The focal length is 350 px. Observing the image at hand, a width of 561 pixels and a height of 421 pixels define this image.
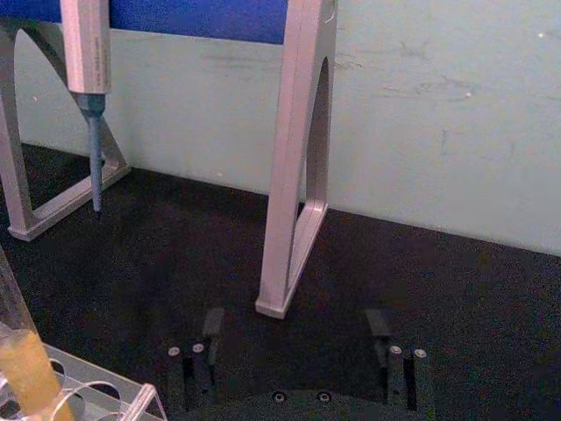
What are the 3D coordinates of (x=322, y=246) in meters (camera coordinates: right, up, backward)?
(0.046, -0.037, -0.362)

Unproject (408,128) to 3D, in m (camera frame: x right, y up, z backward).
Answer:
(0.131, 0.083, -0.346)

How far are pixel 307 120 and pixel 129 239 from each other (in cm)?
24.0

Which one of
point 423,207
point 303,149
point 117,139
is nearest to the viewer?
point 303,149

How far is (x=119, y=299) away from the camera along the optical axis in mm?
302

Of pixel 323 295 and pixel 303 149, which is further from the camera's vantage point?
pixel 323 295

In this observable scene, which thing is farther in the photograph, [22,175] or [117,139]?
[117,139]

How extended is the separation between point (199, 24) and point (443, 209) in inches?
12.00

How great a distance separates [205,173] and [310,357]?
285 millimetres

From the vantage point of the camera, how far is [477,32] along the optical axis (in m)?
0.288

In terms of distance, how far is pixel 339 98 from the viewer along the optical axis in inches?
13.79

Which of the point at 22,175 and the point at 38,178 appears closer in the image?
the point at 22,175

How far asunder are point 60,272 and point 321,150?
0.899 ft

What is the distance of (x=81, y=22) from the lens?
0.745 ft

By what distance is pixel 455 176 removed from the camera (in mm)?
358

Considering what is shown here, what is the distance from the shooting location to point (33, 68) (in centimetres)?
45.8

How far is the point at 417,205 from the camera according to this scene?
0.388 meters

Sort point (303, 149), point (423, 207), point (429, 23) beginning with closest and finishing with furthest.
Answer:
point (303, 149)
point (429, 23)
point (423, 207)

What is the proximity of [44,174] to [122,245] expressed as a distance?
0.210 metres

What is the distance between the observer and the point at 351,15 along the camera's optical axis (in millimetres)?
308

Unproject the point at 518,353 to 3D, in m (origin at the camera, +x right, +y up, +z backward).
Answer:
(0.187, -0.111, -0.266)

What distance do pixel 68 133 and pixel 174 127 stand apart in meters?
0.189

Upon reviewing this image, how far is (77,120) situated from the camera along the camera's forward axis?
48.3cm
